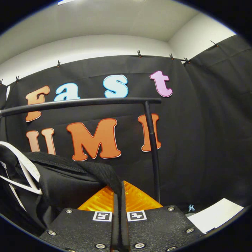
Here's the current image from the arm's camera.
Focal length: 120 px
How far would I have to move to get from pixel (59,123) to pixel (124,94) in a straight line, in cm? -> 60.5 centimetres.
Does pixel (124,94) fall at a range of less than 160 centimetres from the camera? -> Yes.
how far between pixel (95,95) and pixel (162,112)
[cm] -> 59.3 centimetres.
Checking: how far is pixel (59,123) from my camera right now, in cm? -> 78.8 centimetres.
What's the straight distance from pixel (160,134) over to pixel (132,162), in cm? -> 34.9 centimetres.
